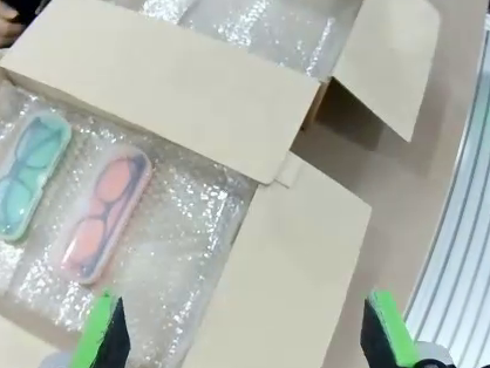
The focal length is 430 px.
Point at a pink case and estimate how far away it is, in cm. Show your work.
Position in the image: (106, 211)
Edges: (74, 278), (137, 148)
Span in the image = √((137 − 74)² + (278 − 148)²) = 144 px
True span ≈ 16.2 cm
Distance = focal length × true span ÷ span in the image = 430 × 16.2 ÷ 144 = 48.4 cm
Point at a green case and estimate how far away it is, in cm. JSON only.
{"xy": [26, 177], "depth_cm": 44.5}
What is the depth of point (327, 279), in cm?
37.5
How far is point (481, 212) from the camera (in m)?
0.61
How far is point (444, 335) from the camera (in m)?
0.55
